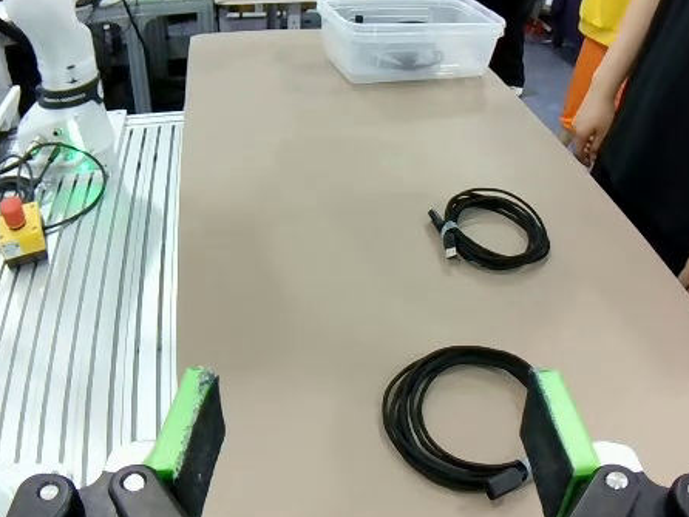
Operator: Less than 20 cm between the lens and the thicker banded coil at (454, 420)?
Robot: No
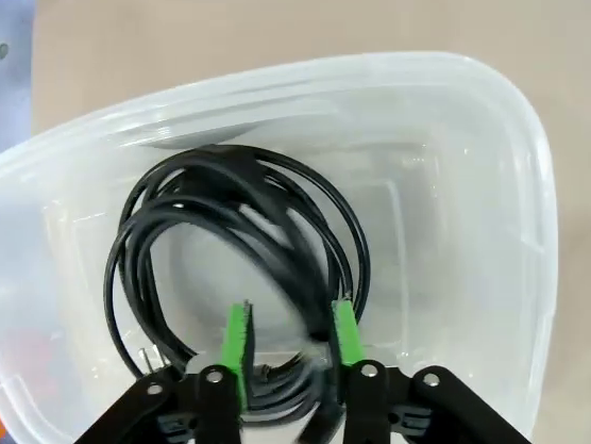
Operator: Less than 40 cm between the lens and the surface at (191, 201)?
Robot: Yes
